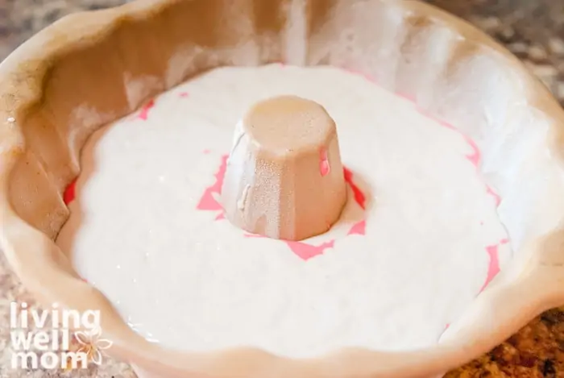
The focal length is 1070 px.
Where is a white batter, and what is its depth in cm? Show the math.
Position in the image: (263, 274)
Edge pixels: (73, 213), (505, 235)
Size in the image = sqrt((505 - 73)^2 + (235 - 213)^2) = 433 px
Real size: about 19.0 cm
Depth = focal length * real size / size in the image = 1070 * 19.0 / 433 = 47.0 cm
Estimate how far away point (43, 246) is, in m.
0.412
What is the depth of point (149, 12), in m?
0.527
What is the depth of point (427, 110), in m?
0.543
